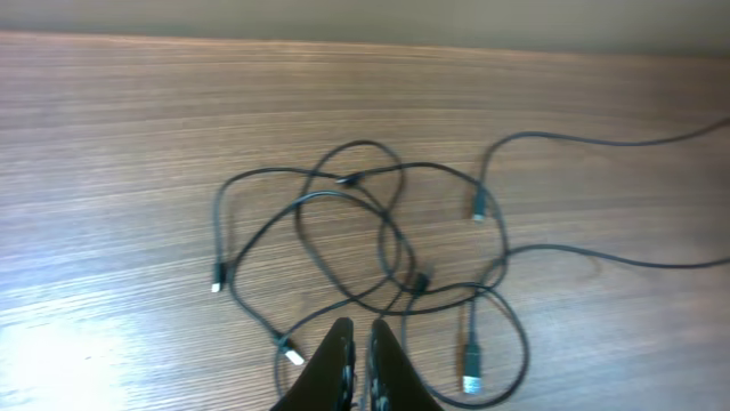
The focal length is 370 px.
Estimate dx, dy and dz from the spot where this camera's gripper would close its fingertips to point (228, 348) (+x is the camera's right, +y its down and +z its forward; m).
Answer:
(-0.105, 0.077, 0.191)

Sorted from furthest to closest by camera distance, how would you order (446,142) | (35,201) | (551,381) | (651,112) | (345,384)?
(651,112)
(446,142)
(551,381)
(35,201)
(345,384)

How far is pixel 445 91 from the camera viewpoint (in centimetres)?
43.5

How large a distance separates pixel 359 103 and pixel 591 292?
1.019ft

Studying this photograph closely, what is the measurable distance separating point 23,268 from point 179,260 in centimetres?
11.0

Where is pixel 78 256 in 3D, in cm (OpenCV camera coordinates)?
(-22.7, 3.9, 28.9)

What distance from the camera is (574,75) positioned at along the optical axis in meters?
0.496

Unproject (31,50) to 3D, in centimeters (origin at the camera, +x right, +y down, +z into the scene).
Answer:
(-31.6, -14.7, 34.7)

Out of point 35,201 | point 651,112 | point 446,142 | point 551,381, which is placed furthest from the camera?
point 651,112

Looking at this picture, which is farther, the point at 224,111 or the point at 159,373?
the point at 224,111

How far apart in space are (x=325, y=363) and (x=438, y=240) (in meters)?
0.302

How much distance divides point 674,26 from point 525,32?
0.752 ft

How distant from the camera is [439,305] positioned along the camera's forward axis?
33.5 cm

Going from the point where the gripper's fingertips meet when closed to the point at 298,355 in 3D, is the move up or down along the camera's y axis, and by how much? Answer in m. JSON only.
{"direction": "down", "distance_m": 0.085}

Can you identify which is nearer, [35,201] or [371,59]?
[35,201]

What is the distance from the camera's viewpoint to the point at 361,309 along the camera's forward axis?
0.319 metres

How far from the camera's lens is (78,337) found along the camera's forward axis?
268 millimetres

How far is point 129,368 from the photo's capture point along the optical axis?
0.268 meters

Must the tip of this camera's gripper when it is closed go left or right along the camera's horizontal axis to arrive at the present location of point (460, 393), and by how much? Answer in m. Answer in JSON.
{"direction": "right", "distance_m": 0.081}

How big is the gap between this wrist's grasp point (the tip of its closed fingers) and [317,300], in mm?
227

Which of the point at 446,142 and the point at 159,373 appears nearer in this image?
the point at 159,373

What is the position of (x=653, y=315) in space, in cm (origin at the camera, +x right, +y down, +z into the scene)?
(29.7, 11.3, 37.8)

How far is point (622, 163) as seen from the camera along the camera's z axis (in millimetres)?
452

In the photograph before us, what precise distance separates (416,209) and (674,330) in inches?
11.59

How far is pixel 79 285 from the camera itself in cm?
28.1

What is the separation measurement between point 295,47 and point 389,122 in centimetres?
13.7

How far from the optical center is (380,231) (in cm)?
35.0
